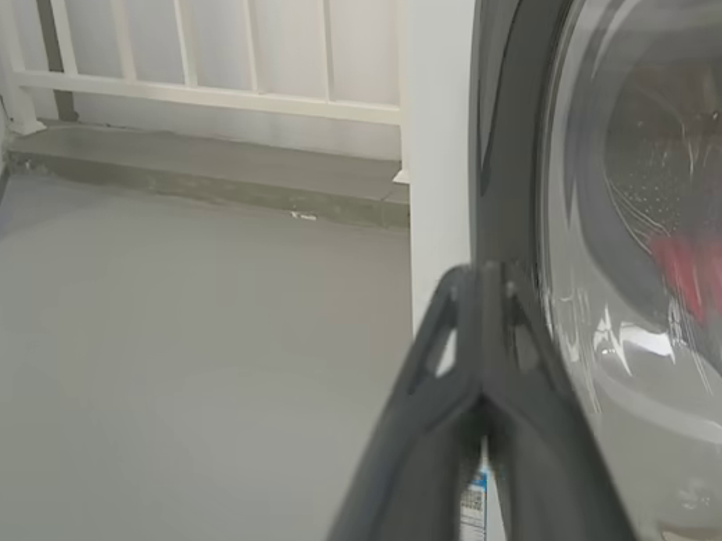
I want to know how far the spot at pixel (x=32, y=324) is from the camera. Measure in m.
1.28 m.
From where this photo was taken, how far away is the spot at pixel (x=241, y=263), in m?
1.42 m.
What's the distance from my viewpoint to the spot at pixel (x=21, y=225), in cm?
167 cm.
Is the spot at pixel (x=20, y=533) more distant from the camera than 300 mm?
Yes.
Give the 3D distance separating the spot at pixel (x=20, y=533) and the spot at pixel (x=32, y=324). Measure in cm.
51 cm.
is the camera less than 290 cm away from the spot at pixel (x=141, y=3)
Yes.
